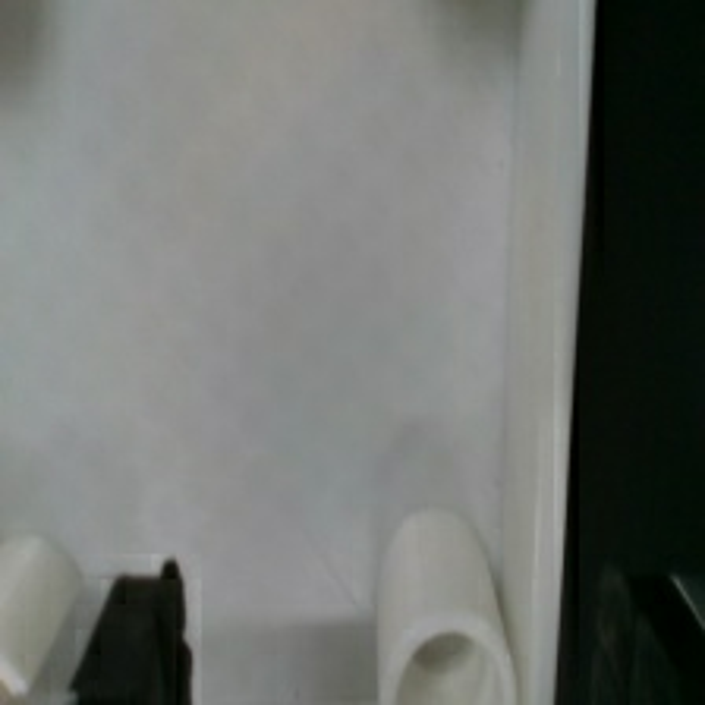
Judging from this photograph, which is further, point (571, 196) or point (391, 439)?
point (391, 439)

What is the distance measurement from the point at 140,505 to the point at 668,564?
15.2 centimetres

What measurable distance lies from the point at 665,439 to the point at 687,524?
0.018m

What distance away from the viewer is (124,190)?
12.3cm

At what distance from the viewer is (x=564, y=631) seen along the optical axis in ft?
0.488

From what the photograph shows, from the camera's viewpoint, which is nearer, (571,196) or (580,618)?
(571,196)

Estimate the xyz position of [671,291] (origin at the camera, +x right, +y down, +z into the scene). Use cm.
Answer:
(8.1, -0.8, 12.9)

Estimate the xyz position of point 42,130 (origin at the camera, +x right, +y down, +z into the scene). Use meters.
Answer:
(-0.076, -0.029, 0.120)

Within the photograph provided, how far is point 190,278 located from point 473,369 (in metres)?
0.075

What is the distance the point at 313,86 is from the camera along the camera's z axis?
0.390 feet

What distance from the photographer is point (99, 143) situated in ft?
0.397

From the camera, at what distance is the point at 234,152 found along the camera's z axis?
121 mm

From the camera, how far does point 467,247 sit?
126 millimetres

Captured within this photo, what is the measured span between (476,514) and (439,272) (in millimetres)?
41

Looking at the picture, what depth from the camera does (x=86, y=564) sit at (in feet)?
0.468

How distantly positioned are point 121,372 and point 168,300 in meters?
0.018

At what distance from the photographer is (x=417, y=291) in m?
0.128

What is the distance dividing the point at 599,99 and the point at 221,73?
0.296 ft

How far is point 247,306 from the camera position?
0.129m

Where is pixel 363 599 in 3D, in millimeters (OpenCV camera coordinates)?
(2, 41, 145)
